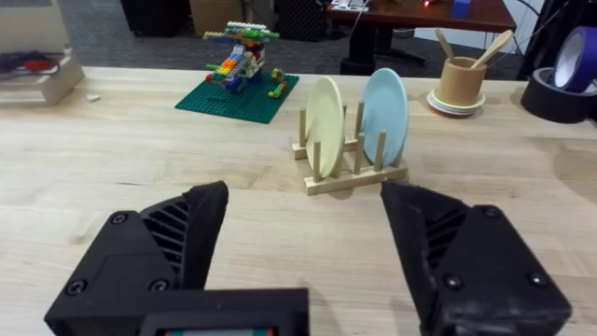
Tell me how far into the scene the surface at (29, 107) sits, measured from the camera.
54.9 centimetres
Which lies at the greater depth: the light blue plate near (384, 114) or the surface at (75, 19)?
the surface at (75, 19)
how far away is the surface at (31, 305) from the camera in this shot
29.5 centimetres
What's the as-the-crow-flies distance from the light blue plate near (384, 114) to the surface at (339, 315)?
22.3 centimetres
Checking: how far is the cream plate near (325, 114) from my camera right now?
38.4 centimetres
